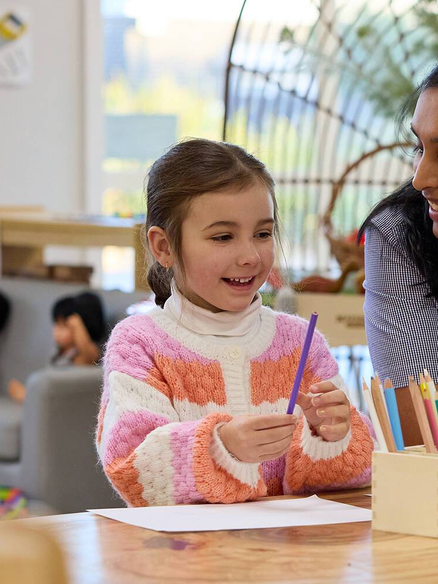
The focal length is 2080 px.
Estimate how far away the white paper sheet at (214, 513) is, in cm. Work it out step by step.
Edges: (119, 522), (364, 508)
Actual size parallel to the image plane ≈ 34.1 cm
Apparent size = sqrt((364 - 119)^2 + (522 - 508)^2) = 245 px
Depth = focal length * actual size / apparent size = 2080 * 34.1 / 245 = 289.5 cm
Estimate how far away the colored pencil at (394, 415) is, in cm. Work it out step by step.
Edges: (386, 379), (400, 451)
Actual size parallel to the image plane ≈ 10.1 cm
Apparent size = sqrt((400 - 386)^2 + (451 - 379)^2) = 73 px
Depth = focal length * actual size / apparent size = 2080 * 10.1 / 73 = 287.8 cm
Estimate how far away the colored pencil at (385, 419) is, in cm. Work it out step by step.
Edges: (372, 376), (392, 452)
Actual size parallel to the image plane ≈ 10.7 cm
Apparent size = sqrt((392 - 372)^2 + (452 - 376)^2) = 79 px
Depth = focal length * actual size / apparent size = 2080 * 10.7 / 79 = 281.7 cm
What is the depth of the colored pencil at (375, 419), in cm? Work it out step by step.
Edges: (363, 376), (382, 451)
Actual size parallel to the image plane ≈ 10.6 cm
Apparent size = sqrt((382 - 363)^2 + (451 - 376)^2) = 77 px
Depth = focal length * actual size / apparent size = 2080 * 10.6 / 77 = 286.3 cm
